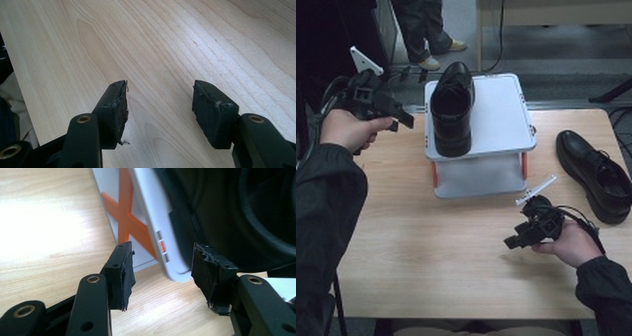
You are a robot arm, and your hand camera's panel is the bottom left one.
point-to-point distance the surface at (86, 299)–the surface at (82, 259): 9.9 inches
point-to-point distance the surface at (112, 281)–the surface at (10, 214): 11.0 inches
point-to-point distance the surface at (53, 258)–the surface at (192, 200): 9.9 inches
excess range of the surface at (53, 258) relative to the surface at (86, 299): 8.3 inches
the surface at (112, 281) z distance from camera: 3.1 inches
